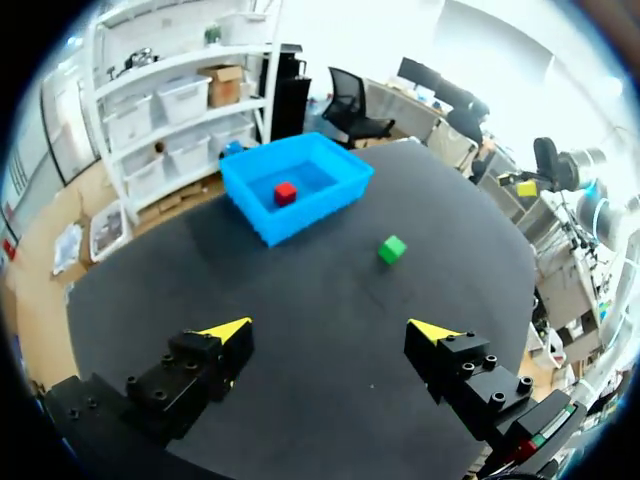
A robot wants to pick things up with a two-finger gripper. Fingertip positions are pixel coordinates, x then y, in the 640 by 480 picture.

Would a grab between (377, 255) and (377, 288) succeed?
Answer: No

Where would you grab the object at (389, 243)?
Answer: [[377, 243], [402, 261]]

